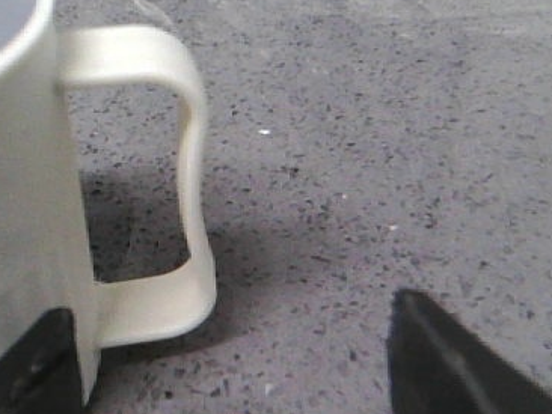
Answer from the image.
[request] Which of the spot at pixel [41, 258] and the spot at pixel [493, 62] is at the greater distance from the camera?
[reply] Farther: the spot at pixel [493, 62]
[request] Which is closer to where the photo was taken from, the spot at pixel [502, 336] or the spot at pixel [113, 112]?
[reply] Going with the spot at pixel [502, 336].
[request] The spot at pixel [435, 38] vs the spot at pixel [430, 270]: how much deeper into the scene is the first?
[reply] It's 4.0 in farther away.
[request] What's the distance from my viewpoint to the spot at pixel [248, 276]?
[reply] 7.9 in.
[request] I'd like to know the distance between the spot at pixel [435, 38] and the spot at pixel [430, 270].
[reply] It's about 5.3 in.
